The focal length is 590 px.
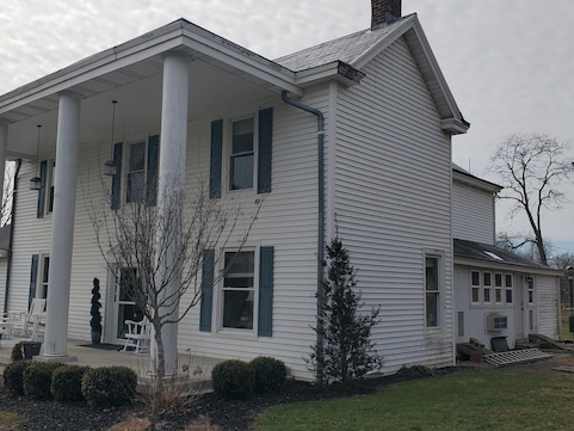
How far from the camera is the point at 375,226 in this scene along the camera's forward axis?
1176cm

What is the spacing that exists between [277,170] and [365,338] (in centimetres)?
361

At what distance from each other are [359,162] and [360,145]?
0.37 m

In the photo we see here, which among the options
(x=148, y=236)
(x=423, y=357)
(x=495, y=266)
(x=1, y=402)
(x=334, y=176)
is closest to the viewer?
(x=148, y=236)

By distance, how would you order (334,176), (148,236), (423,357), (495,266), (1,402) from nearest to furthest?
(148,236) → (1,402) → (334,176) → (423,357) → (495,266)

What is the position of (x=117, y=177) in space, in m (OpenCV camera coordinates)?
(-4.26, -0.96, 14.67)

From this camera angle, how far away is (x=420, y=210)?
13.3 meters

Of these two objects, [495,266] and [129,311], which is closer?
[129,311]

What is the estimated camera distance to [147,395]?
26.0 ft

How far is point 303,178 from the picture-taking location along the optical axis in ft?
36.3

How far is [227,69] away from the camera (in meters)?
10.2

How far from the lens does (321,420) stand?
25.2ft

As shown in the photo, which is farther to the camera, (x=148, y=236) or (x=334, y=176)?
(x=334, y=176)

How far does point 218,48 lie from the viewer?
9.59 metres

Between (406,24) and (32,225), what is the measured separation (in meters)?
12.2

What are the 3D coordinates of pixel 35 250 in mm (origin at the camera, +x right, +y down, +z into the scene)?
(-7498, 1029, 17326)

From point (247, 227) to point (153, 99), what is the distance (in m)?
3.39

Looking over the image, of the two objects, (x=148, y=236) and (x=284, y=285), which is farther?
(x=284, y=285)

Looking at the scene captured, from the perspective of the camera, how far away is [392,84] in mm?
12752

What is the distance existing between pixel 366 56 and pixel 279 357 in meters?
6.02

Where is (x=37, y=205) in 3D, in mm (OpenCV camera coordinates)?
(-7593, -292, 17716)

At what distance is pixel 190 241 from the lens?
32.6 feet

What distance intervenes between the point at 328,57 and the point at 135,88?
13.3ft
